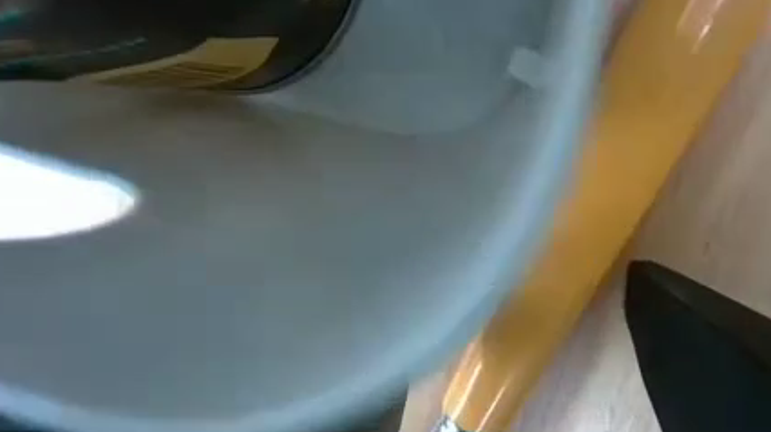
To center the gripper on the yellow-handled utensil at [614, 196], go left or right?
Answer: Right.
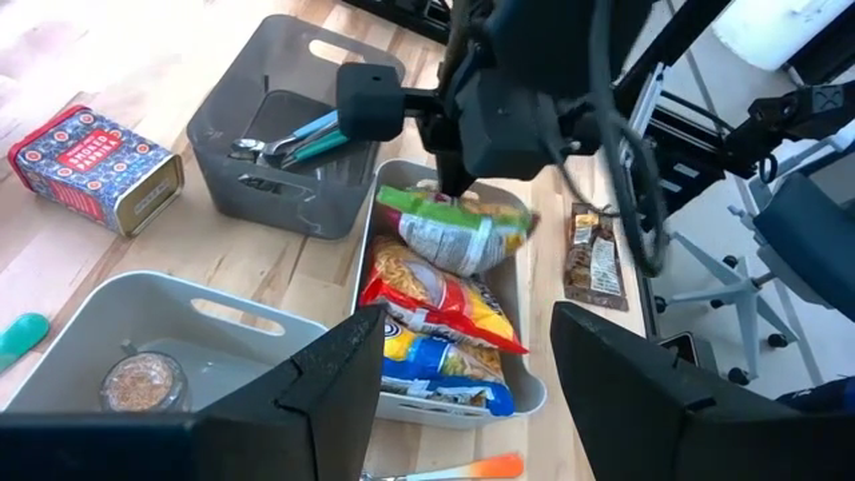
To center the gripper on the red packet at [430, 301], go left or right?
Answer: Left.
